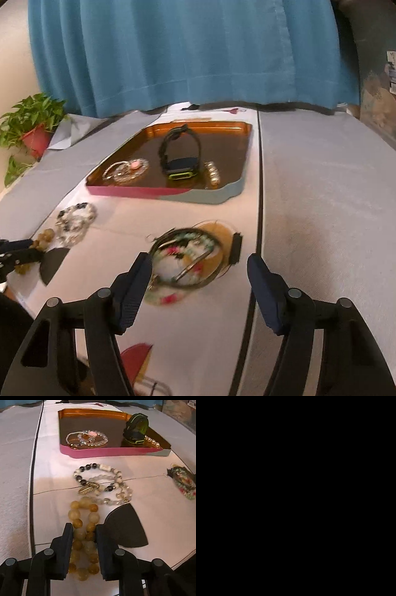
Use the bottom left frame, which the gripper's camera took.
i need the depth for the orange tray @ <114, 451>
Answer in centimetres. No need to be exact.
21 centimeters
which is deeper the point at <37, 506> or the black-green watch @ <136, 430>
the black-green watch @ <136, 430>
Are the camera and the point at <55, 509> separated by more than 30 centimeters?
nope
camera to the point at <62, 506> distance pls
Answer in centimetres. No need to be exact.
14 centimeters
